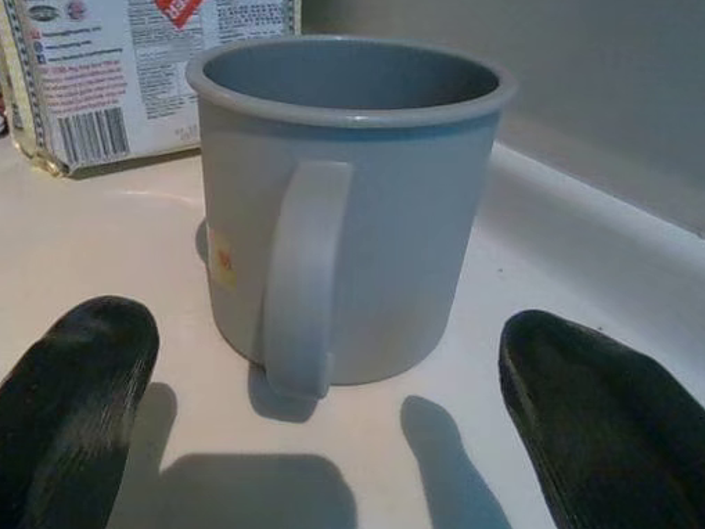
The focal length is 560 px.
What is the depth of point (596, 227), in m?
0.183
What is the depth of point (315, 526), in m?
0.120
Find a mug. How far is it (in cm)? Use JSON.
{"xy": [348, 144], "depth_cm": 11.2}
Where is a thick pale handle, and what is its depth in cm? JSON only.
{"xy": [298, 306], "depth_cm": 10.0}
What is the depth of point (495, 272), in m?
0.199
